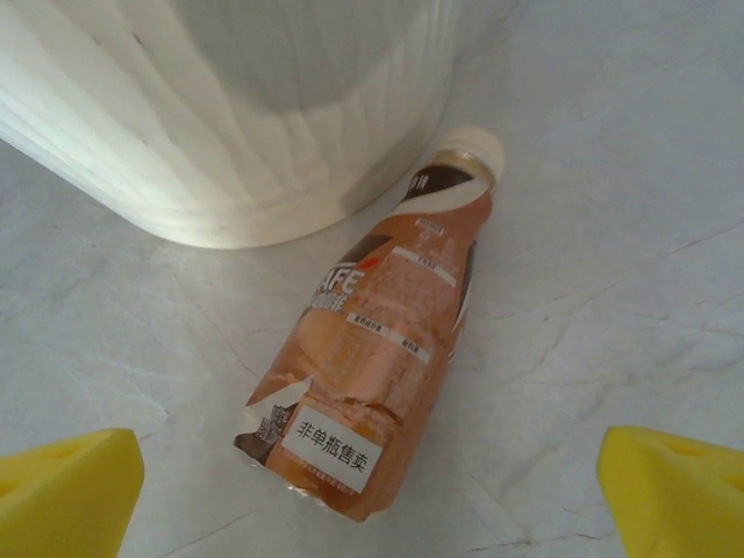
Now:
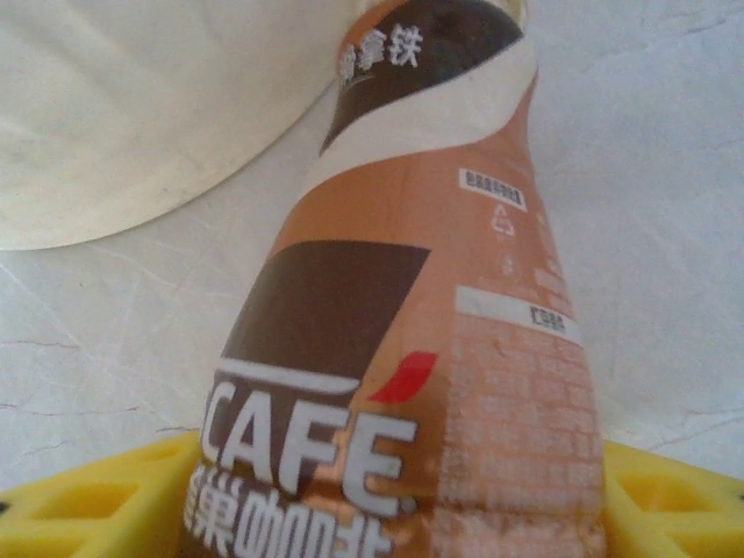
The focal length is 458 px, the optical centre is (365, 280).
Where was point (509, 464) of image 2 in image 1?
moved
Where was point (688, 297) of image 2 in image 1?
[605, 224]
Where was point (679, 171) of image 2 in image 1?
[589, 174]
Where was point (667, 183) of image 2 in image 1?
[586, 179]
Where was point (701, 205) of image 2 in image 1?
[602, 186]
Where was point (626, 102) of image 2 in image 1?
[561, 149]
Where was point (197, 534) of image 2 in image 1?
on the gripper
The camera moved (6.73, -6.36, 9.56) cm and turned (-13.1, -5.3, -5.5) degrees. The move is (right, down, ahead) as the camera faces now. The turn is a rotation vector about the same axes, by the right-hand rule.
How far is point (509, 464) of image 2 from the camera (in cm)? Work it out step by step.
Match in image 1: it moved, so can't triangulate
Depth by eye ≈ 5.1 cm
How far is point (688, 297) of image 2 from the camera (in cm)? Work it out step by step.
Match in image 1: (605, 224)
Lens distortion: small
Without the rotation = (605, 224) rotated by (13.1, 5.3, 5.5) degrees = (687, 135)
Disparity in y = 135 - 297 = -162 px
Pixels from centre = 135 - 280 = -145 px
Depth = (focal length * move down - pixels from centre * move ahead) / disparity = (458 * (-6.36) - (-145) * 9.56) / (-162) = (-2912.88 - (-1386.2)) / (-162) = -1526.68 / (-162) = 9.4 cm
